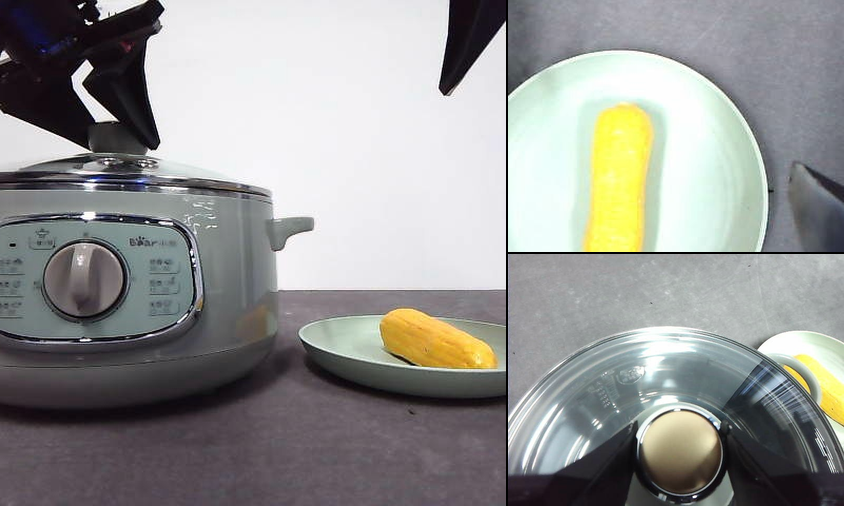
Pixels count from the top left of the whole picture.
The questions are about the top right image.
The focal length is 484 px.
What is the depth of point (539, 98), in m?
0.354
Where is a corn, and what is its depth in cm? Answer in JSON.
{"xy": [619, 200], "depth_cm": 29.8}
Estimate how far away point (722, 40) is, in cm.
38.2
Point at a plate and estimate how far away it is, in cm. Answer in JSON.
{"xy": [715, 148], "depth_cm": 33.9}
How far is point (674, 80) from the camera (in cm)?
35.0
